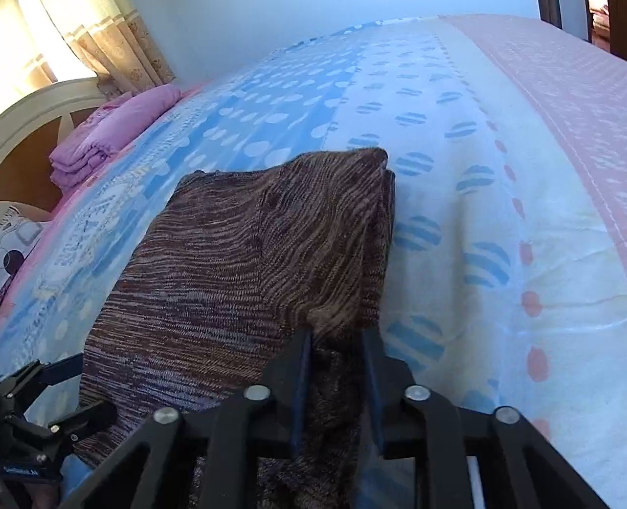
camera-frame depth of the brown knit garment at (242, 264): 17.0 cm
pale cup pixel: not in frame
